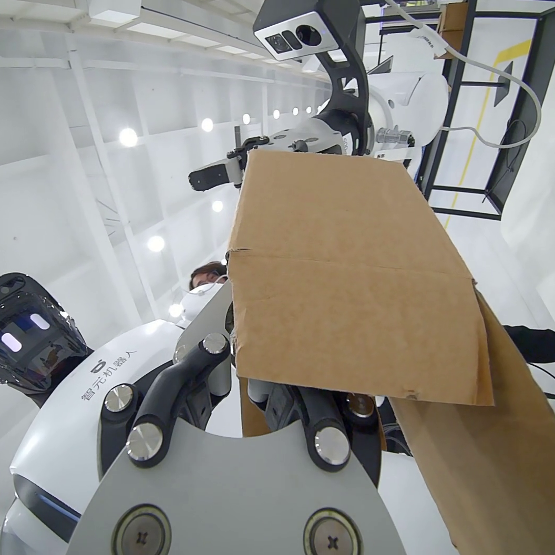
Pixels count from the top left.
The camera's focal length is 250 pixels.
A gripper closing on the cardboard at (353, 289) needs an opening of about 71 millimeters.
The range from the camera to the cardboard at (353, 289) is 69 millimeters.
